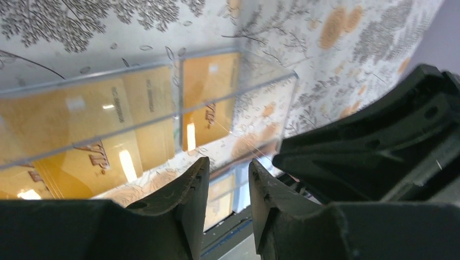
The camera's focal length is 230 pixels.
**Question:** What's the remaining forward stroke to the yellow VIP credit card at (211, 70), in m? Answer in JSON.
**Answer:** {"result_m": 0.080}

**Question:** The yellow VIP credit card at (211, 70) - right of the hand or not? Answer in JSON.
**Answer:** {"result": false}

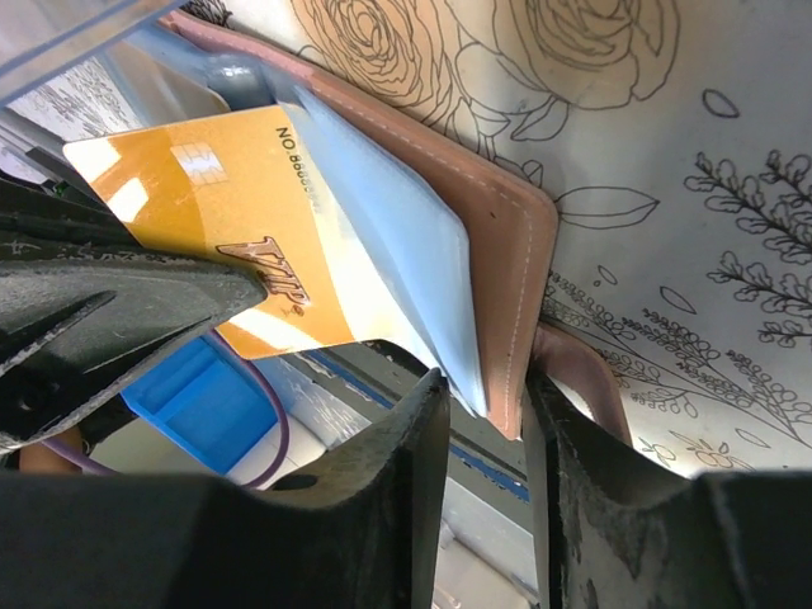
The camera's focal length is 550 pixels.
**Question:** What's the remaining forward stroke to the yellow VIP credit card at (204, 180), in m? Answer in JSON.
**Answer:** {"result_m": 0.024}

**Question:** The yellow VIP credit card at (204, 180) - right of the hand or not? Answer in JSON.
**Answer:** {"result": false}

